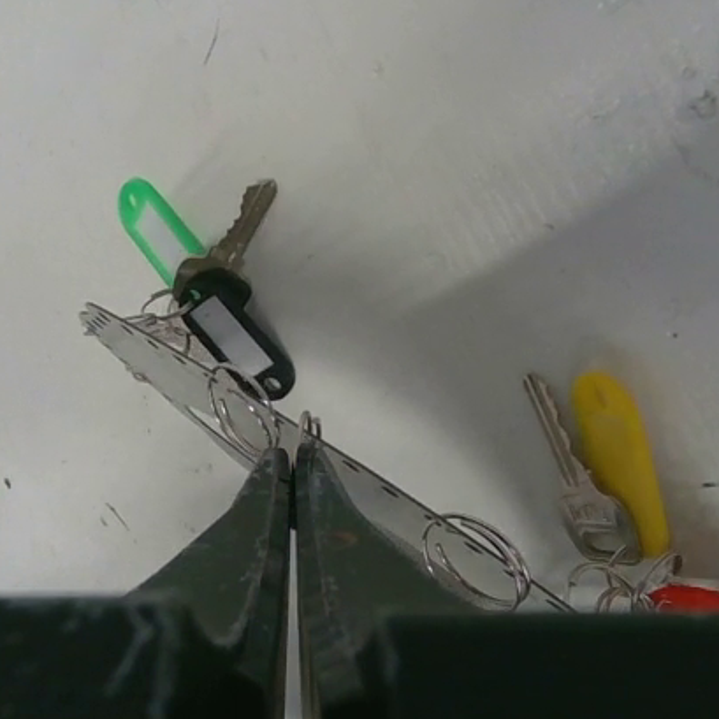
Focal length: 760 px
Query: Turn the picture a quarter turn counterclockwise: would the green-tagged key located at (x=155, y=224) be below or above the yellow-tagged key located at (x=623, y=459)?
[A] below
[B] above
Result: [A] below
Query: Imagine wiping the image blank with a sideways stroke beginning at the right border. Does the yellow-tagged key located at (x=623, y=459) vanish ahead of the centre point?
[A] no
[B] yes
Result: [B] yes
